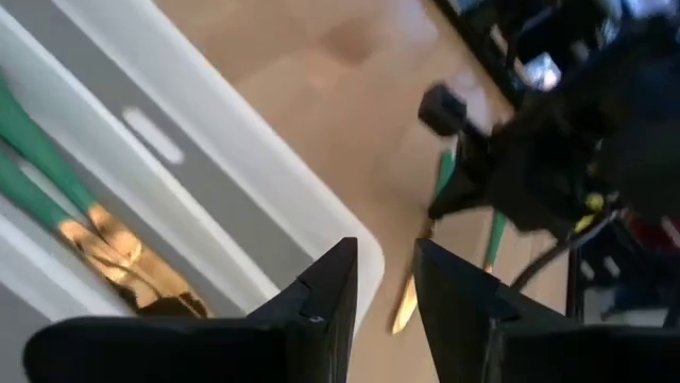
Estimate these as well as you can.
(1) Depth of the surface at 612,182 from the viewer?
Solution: Roughly 190 millimetres.
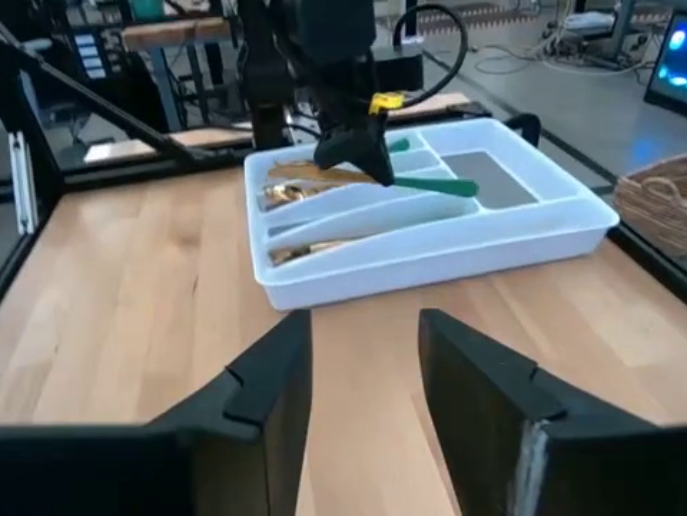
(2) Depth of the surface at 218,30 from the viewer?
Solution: Roughly 1823 millimetres.
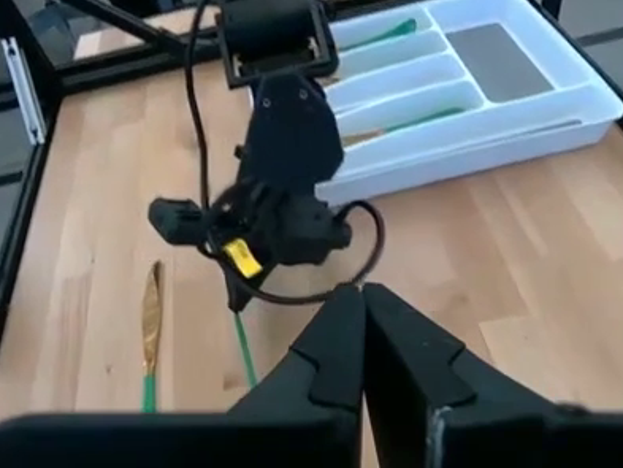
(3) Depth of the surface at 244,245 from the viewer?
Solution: Roughly 415 millimetres.
